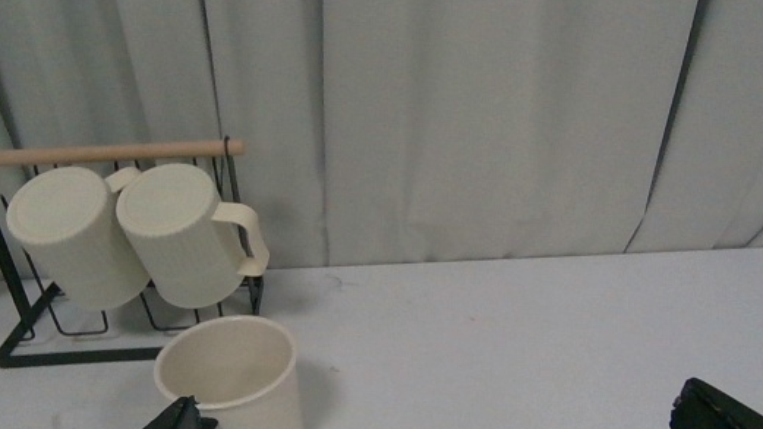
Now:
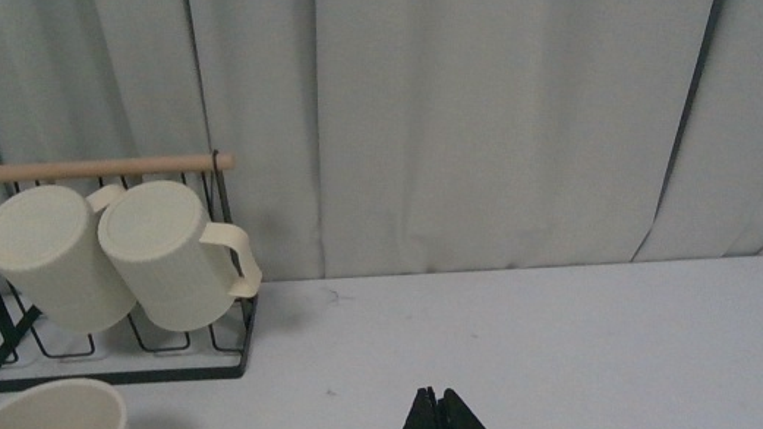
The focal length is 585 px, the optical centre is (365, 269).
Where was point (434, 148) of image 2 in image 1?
[434, 139]
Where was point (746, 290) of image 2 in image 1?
[734, 279]
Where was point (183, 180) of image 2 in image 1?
[195, 164]
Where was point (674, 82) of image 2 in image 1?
[662, 77]
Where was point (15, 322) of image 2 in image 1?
[32, 302]
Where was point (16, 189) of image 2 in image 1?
[36, 172]
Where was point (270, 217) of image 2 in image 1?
[276, 204]
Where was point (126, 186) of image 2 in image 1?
[141, 169]
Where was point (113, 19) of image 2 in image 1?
[132, 12]
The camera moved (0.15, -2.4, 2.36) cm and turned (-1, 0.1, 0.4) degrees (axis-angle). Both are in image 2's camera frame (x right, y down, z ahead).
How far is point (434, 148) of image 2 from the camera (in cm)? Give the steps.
In image 1: (434, 139)
Lens distortion: small
With the camera's turn undone = (434, 139) rotated by (1, -0.1, -0.4) degrees = (432, 128)
Disparity in y = 128 - 148 = -20 px
Pixels from centre = 128 - 269 = -141 px
Depth = (focal length * move down - pixels from centre * move ahead) / disparity = (585 * (-2.4) - (-141) * 2.36) / (-20) = (-1404 - (-332.76)) / (-20) = -1071.24 / (-20) = 53.6 cm
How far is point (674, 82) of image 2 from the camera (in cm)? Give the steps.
In image 1: (662, 77)
Lens distortion: small
With the camera's turn undone = (662, 77) rotated by (1, -0.1, -0.4) degrees = (661, 64)
Disparity in y = 64 - 82 = -18 px
Pixels from centre = 64 - 269 = -205 px
Depth = (focal length * move down - pixels from centre * move ahead) / disparity = (585 * (-2.4) - (-205) * 2.36) / (-18) = (-1404 - (-483.8)) / (-18) = -920.2 / (-18) = 51.1 cm
